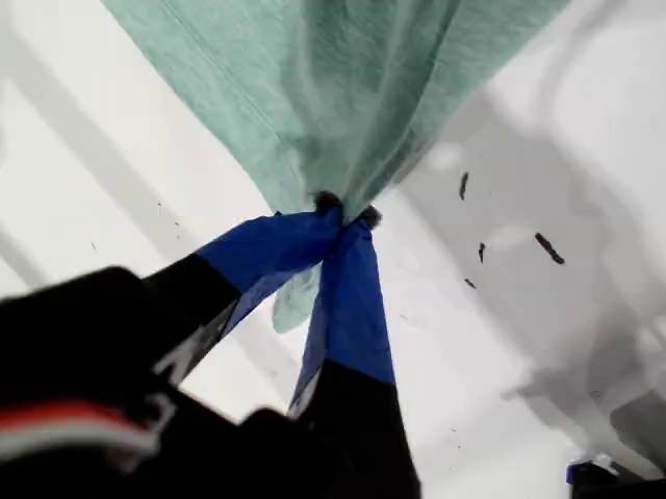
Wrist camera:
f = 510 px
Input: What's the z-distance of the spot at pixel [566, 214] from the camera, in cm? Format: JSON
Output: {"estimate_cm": 17.5}
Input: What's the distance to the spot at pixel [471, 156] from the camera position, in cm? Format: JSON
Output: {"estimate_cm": 17.7}
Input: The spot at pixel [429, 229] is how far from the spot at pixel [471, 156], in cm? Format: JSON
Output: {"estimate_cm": 3.4}
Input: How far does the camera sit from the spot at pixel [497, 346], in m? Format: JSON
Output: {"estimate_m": 0.217}
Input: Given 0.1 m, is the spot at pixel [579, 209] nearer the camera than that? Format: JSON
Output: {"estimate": false}
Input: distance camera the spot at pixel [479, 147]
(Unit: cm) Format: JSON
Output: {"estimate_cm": 17.4}
